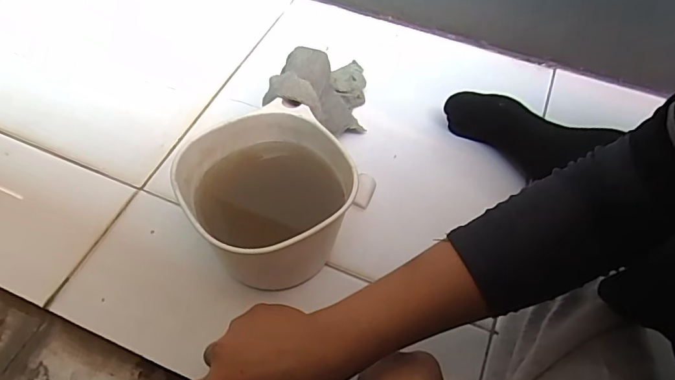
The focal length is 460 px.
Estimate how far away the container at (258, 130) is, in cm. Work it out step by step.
Opposite edges: (195, 138), (318, 273)
True span ≈ 17.4 cm
Span in pixels = sqrt((318 - 195)^2 + (273 - 138)^2) = 183 px
Depth = focal length * true span / span in pixels = 460 * 17.4 / 183 = 43.7 cm
